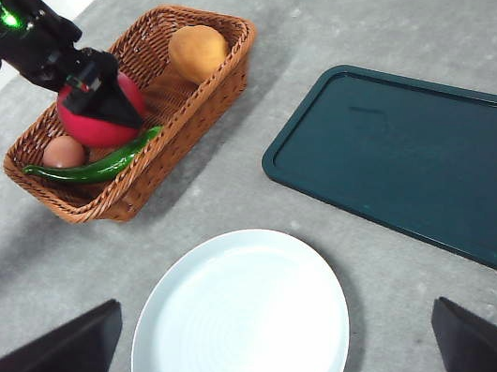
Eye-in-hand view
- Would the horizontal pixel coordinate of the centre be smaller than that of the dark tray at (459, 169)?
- Yes.
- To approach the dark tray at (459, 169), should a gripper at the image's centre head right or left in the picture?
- Right.
